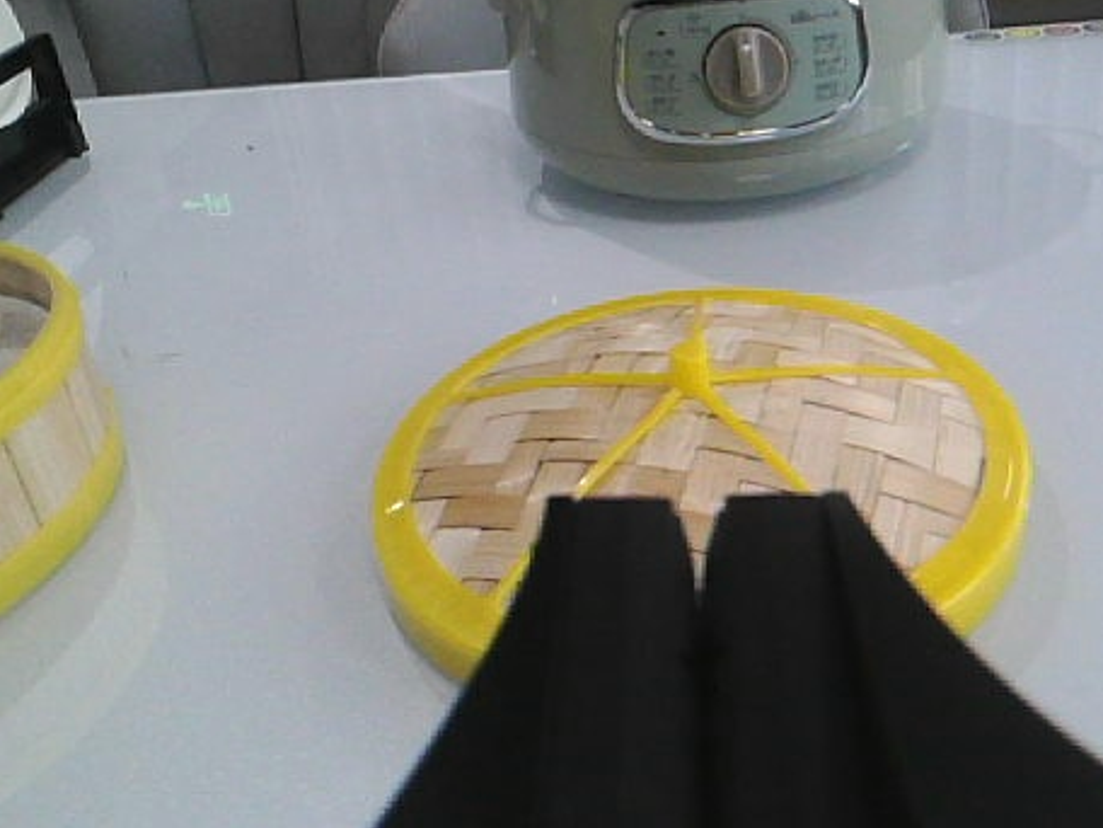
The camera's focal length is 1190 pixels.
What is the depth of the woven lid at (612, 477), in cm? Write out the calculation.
Real span ~ 21.4 cm
Edge pixels: (378, 498), (1024, 442)
Span in the image = sqrt((1024 - 378)**2 + (498 - 442)**2) = 648 px
Depth = focal length * real span / span in the image = 1190 * 21.4 / 648 = 39.3 cm
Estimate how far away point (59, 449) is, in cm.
40.7
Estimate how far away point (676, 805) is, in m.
0.075
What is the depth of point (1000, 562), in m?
0.350
